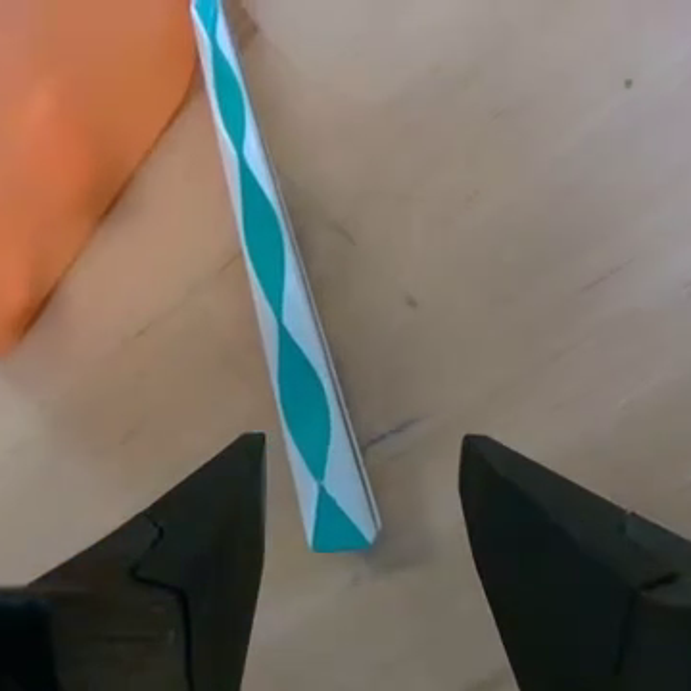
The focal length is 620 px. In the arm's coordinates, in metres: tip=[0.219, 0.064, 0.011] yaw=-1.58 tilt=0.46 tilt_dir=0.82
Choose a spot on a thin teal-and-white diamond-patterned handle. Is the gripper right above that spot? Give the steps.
Thin teal-and-white diamond-patterned handle: pixel (323, 450)
Going straight down, the gripper lands at: (395, 436)
Error right in the image ~ -0.013 m
Error up in the image ~ -0.002 m
Image right, in the arm's axes = (cos(yaw), sin(yaw)) = (cos(-1.58), sin(-1.58)) = (-0.009, -1.000)
Image up, in the arm's axes = (-sin(yaw), cos(yaw)) = (1.000, -0.009)
Move = error right * image right + error up * image up = -0.013 * (-0.009, -1.000) + (-0.002) * (1.000, -0.009) = (-0.002, 0.013) m
Target = tip + move = (0.219, 0.064) + (-0.002, 0.013) = (0.217, 0.077) m
Distance to move = sqrt((-0.002)**2 + 0.013**2) = 0.013 m
Lined up (within 0.02 m)? 0.013 < 0.02, so yes
